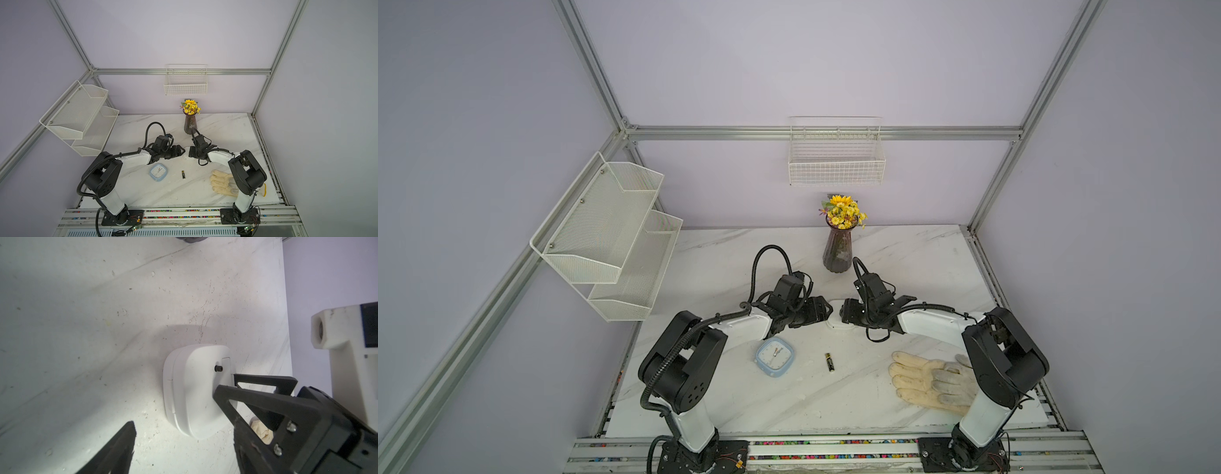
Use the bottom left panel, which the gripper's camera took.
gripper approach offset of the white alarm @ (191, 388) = 3.5 centimetres.
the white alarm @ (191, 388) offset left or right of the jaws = 0.6 centimetres right.
